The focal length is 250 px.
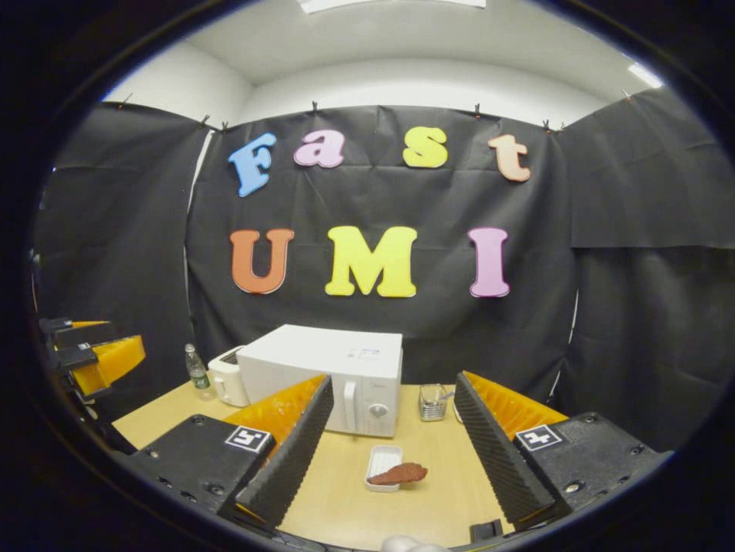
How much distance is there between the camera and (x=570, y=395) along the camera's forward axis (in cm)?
68.4

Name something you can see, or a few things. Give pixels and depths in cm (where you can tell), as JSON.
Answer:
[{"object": "wooden tabletop", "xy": [344, 497]}, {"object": "wire holder", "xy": [432, 403]}, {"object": "small bottle", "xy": [197, 369], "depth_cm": 55.2}, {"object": "white toaster", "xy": [227, 376], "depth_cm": 54.8}, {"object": "small white tray", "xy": [382, 466], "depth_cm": 38.8}, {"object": "closed white microwave", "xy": [368, 394], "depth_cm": 48.4}]

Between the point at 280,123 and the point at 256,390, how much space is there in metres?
1.293

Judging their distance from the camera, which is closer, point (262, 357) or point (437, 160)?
point (262, 357)

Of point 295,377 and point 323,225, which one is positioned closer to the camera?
point 295,377

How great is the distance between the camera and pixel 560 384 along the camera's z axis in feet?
2.561

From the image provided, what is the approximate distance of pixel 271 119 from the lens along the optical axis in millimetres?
954

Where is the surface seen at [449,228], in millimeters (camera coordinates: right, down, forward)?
(325, -215, 927)

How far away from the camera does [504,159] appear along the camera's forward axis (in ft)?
2.858

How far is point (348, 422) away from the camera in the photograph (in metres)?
0.482

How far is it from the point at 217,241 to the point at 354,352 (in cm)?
82.1

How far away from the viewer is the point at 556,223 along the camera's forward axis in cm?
82.6

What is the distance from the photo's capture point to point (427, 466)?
15.23 inches

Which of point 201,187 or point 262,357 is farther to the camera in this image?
point 201,187

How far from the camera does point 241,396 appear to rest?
56.6 centimetres

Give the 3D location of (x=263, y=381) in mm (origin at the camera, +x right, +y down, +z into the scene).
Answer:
(-266, 295, 526)

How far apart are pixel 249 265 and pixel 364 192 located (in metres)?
0.607

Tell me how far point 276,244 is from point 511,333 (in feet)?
3.522
